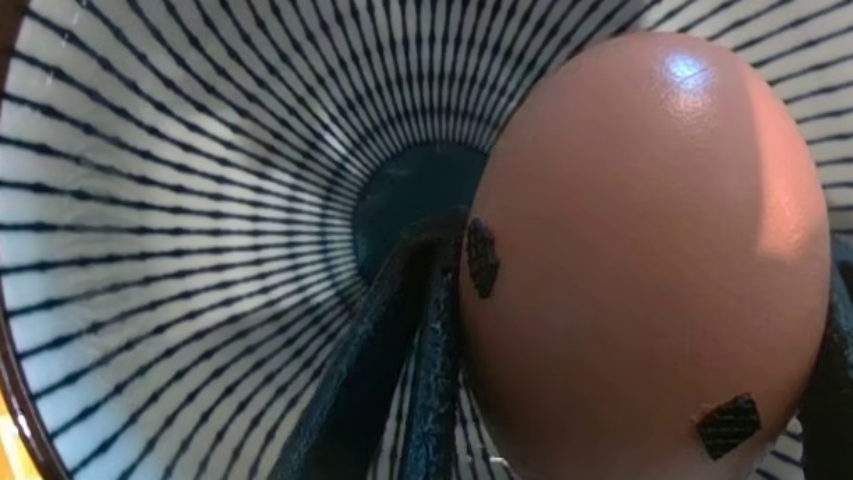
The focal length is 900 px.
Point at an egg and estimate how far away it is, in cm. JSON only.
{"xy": [647, 229], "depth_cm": 8.9}
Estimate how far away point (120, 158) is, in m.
0.098
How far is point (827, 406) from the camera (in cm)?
9.8
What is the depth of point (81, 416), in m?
0.089
